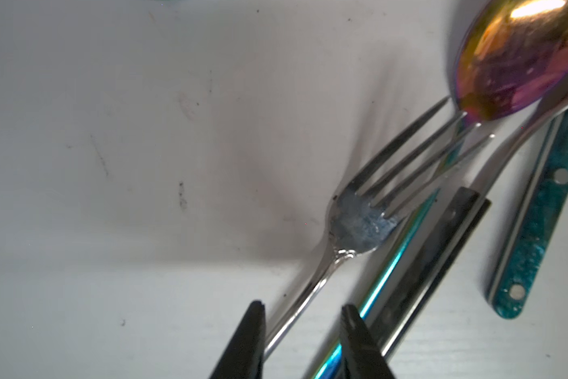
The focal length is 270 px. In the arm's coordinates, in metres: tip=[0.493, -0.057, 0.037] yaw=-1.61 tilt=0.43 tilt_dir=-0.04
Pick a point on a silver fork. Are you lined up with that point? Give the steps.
Silver fork: at (358, 217)
Spot straight below the gripper: (306, 281)
Error right in the picture ≈ 0.023 m
Error up in the picture ≈ 0.027 m
Picture right, in the arm's axes = (cos(yaw), sin(yaw)) = (cos(-1.61), sin(-1.61)) = (-0.039, -0.999)
Picture up, in the arm's axes = (-sin(yaw), cos(yaw)) = (0.999, -0.039)
Move = error right * picture right + error up * picture up = 0.023 * (-0.039, -0.999) + 0.027 * (0.999, -0.039) = (0.026, -0.024) m
Goal = tip + move = (0.493, -0.057) + (0.026, -0.024) = (0.519, -0.081) m
Length of the move = sqrt(0.026^2 + (-0.024)^2) = 0.035 m
Lined up (within 0.02 m)? 0.035 >= 0.02, so no
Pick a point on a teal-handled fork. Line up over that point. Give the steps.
Teal-handled fork: at (543, 196)
Spot straight below the gripper: (306, 281)
Error right in the picture ≈ 0.095 m
Error up in the picture ≈ 0.037 m
Picture right, in the arm's axes = (cos(yaw), sin(yaw)) = (cos(-1.61), sin(-1.61)) = (-0.039, -0.999)
Picture up, in the arm's axes = (-sin(yaw), cos(yaw)) = (0.999, -0.039)
Move = error right * picture right + error up * picture up = 0.095 * (-0.039, -0.999) + 0.037 * (0.999, -0.039) = (0.033, -0.096) m
Goal = tip + move = (0.493, -0.057) + (0.033, -0.096) = (0.526, -0.153) m
Length of the move = sqrt(0.033^2 + (-0.096)^2) = 0.102 m
Lined up already (within 0.02 m)? 0.102 >= 0.02, so no
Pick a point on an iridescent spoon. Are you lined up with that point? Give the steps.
Iridescent spoon: at (530, 40)
Spot straight below the gripper: (306, 281)
Error right in the picture ≈ 0.079 m
Error up in the picture ≈ 0.089 m
Picture right, in the arm's axes = (cos(yaw), sin(yaw)) = (cos(-1.61), sin(-1.61)) = (-0.039, -0.999)
Picture up, in the arm's axes = (-sin(yaw), cos(yaw)) = (0.999, -0.039)
Move = error right * picture right + error up * picture up = 0.079 * (-0.039, -0.999) + 0.089 * (0.999, -0.039) = (0.086, -0.082) m
Goal = tip + move = (0.493, -0.057) + (0.086, -0.082) = (0.579, -0.139) m
Length of the move = sqrt(0.086^2 + (-0.082)^2) = 0.119 m
Lined up (within 0.02 m)? 0.119 >= 0.02, so no
